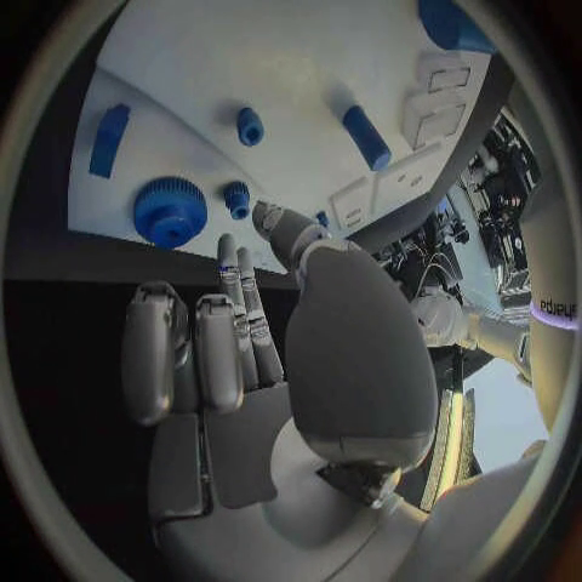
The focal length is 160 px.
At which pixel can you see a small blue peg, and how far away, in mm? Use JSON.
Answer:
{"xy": [237, 198], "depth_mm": 119}

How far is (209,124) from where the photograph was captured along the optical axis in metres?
0.07

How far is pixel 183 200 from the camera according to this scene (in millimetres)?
98

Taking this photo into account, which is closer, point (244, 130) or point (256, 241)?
point (244, 130)

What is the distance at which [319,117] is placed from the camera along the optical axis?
8.2 cm

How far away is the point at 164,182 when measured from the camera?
86 millimetres

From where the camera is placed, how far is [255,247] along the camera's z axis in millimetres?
234

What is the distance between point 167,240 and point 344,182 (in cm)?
18.8

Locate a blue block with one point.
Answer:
(108, 138)

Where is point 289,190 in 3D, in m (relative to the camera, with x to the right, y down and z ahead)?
(0.003, -0.082, 0.155)

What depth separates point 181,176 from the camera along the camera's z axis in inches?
3.63

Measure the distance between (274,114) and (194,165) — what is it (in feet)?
0.20

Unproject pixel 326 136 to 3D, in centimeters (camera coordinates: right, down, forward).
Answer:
(3.0, -9.2, 9.9)

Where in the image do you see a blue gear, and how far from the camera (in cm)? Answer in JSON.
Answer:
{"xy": [170, 210], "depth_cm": 9.4}

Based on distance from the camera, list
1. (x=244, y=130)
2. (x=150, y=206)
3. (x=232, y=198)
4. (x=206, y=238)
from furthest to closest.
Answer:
(x=206, y=238) > (x=232, y=198) > (x=150, y=206) > (x=244, y=130)

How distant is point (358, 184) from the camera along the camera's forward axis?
174 mm

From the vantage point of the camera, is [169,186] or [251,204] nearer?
[169,186]

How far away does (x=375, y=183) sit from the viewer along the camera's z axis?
0.18 meters

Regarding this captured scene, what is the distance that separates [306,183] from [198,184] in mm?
102

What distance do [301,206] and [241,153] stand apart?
10.6cm

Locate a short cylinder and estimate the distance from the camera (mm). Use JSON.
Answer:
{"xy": [366, 137], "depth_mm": 79}
